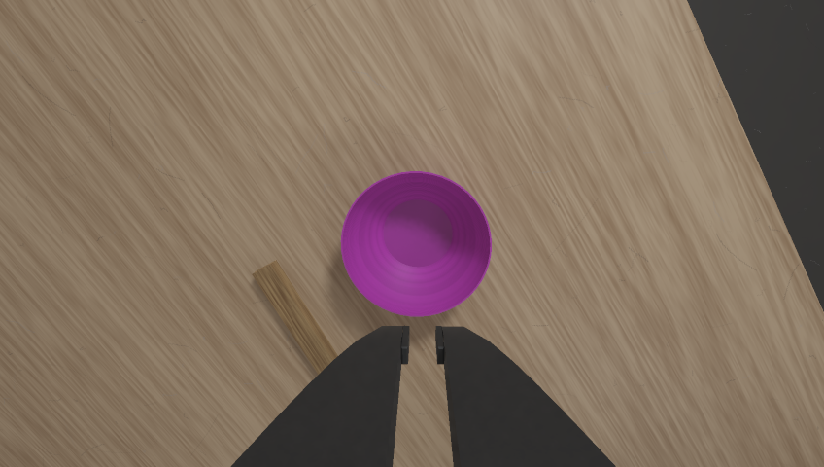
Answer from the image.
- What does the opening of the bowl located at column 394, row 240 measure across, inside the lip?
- 0.095 m
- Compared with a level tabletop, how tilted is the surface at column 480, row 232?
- 62 degrees
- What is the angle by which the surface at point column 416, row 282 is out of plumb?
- 38 degrees
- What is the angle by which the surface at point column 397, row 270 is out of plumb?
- 40 degrees
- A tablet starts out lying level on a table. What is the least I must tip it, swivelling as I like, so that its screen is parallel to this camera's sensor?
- 15 degrees
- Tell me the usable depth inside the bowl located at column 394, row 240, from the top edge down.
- 0.035 m
